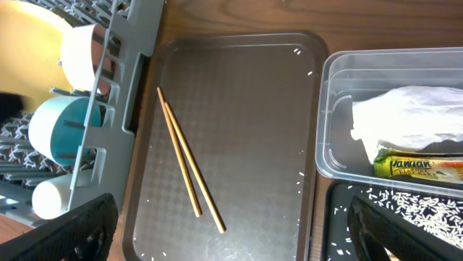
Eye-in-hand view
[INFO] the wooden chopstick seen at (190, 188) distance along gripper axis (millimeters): 235
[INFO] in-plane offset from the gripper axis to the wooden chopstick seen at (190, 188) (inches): left by 2.5, down by 6.9
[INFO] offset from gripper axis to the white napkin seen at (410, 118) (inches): right by 8.4, down by 1.2
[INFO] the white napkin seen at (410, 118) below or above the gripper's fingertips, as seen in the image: above
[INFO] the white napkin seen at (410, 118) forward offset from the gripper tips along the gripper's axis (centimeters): 18.4
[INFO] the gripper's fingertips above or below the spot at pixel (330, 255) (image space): above
